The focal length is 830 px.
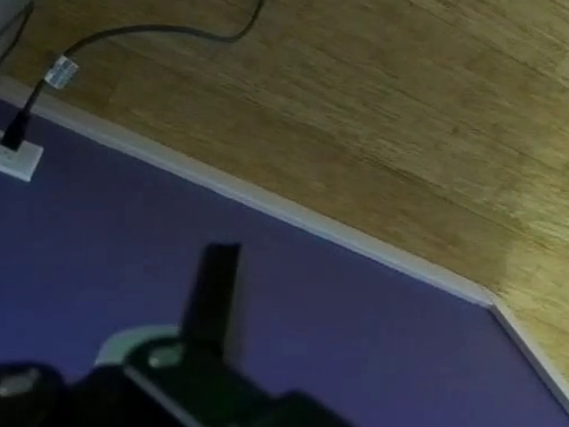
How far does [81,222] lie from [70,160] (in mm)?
226

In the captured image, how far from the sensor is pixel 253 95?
151.4 centimetres

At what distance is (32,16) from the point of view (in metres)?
1.390

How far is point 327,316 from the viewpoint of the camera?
4.005ft

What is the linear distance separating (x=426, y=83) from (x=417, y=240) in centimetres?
33.6

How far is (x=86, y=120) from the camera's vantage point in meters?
1.440

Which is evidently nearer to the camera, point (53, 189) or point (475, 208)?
point (53, 189)

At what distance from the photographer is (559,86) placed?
1623 millimetres

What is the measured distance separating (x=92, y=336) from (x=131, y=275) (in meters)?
0.184

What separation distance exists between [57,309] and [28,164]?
36.9 cm

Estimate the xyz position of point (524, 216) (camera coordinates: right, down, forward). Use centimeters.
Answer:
(50.5, 0.6, 174.0)

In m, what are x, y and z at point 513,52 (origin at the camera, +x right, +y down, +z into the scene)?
(0.440, -0.309, 1.574)

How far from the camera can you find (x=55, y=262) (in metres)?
0.942

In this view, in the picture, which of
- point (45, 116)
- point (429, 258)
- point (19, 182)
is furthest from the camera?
point (429, 258)

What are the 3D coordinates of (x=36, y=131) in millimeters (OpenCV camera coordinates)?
(-389, -130, 1322)

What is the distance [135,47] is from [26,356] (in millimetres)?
799

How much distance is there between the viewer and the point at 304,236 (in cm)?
153.2

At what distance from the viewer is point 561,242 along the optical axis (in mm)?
1787

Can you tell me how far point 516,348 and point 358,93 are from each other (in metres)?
0.565

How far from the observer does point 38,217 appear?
40.59 inches

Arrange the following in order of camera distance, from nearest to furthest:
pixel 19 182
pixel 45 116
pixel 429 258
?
pixel 19 182, pixel 45 116, pixel 429 258

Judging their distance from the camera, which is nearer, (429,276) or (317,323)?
(317,323)

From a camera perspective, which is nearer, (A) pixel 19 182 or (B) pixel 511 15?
(A) pixel 19 182
